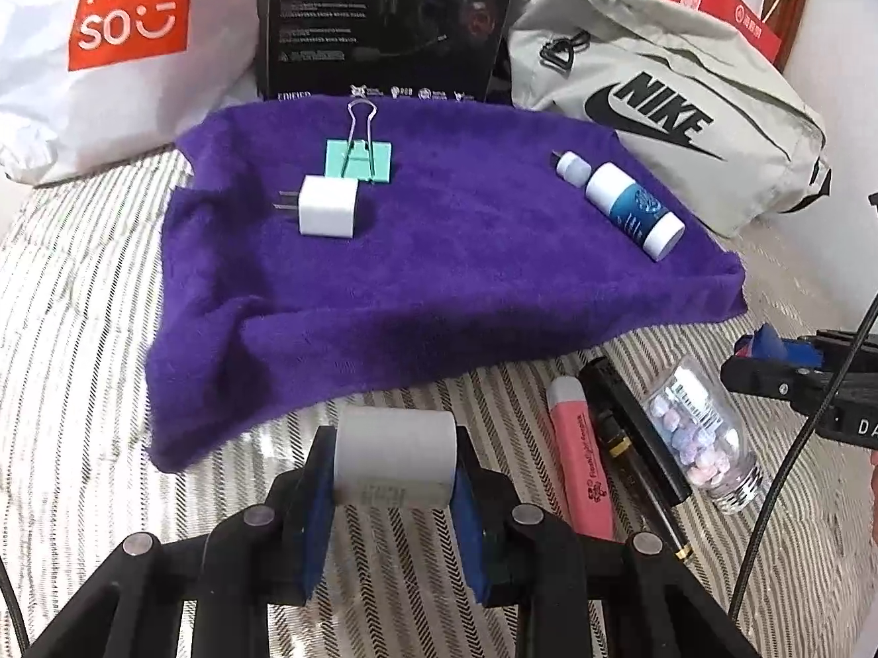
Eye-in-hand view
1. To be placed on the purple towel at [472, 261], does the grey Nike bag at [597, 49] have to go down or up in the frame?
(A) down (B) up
(A)
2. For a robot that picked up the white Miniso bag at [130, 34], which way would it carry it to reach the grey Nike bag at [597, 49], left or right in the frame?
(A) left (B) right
(B)
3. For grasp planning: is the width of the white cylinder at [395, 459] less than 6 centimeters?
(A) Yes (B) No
(A)
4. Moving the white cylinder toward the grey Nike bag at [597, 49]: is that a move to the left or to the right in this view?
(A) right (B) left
(A)
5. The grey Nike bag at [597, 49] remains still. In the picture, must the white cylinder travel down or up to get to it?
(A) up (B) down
(A)
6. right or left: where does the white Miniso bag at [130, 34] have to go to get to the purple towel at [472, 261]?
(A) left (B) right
(B)
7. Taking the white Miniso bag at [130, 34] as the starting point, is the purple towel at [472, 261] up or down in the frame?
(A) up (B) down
(B)
